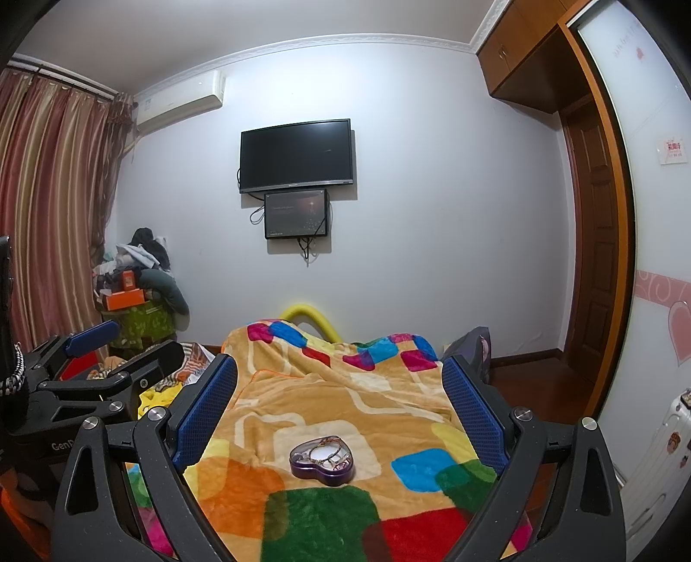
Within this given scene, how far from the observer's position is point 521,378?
148.6 centimetres

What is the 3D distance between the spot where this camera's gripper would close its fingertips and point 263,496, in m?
0.315

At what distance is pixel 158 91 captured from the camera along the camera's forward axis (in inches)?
57.40

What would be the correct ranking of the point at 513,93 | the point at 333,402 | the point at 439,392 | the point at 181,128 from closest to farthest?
the point at 333,402
the point at 439,392
the point at 513,93
the point at 181,128

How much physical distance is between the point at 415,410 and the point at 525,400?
129.9 cm

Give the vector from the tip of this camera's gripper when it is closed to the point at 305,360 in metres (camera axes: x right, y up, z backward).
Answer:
(-0.097, -0.195, -0.675)

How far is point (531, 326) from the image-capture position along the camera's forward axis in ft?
5.365

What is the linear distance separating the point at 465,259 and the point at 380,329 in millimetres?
728

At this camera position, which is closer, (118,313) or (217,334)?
(118,313)

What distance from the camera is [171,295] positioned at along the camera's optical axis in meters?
1.636

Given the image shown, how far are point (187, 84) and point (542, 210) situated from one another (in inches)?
112.01

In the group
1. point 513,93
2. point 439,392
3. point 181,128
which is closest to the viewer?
point 439,392

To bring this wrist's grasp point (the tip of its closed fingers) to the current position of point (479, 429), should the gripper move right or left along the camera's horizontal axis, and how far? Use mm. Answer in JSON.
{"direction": "right", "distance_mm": 58}

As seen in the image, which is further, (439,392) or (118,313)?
(118,313)

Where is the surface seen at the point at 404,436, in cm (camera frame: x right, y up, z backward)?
(12.6, -28.0, -42.8)

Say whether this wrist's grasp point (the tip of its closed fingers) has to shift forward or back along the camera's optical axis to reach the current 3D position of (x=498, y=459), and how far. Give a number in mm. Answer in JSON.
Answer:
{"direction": "back", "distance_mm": 60}

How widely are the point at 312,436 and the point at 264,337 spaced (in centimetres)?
46.8

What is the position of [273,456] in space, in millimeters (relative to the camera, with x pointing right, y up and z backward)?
(-111, -297, -389)

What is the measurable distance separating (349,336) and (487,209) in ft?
4.160

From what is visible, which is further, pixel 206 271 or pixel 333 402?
pixel 206 271

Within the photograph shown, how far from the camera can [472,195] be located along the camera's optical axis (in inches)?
59.83

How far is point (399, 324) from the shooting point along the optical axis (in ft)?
5.571

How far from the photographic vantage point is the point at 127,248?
1.459 m

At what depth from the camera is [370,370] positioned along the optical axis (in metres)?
0.894

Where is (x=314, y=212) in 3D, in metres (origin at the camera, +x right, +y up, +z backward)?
(-0.132, 0.433, -1.543)

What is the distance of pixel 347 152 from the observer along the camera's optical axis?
147.1cm

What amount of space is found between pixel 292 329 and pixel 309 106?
145.4cm
